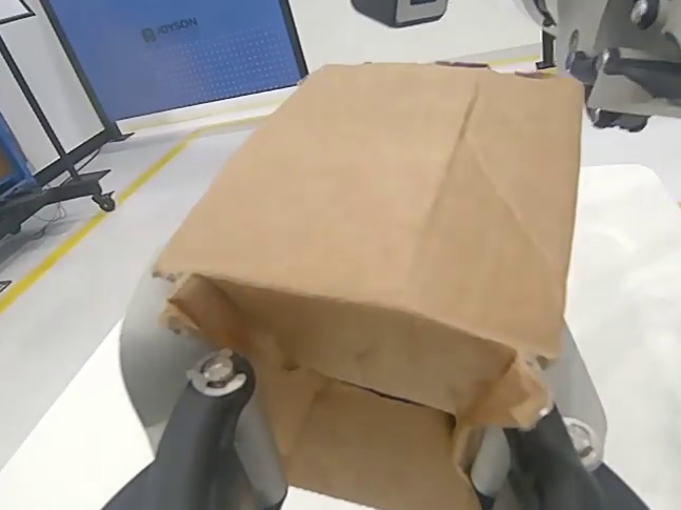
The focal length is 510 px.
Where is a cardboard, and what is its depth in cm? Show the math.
Position in the image: (379, 249)
Edges: (157, 263), (563, 308)
Span in the image = √((563 − 157)² + (308 − 263)²) = 408 px
Physical span ≈ 6.9 cm
Depth = focal length × physical span ÷ span in the image = 510 × 6.9 ÷ 408 = 8.6 cm
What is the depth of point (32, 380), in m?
1.478
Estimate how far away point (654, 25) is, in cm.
16.8
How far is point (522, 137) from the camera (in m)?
0.105
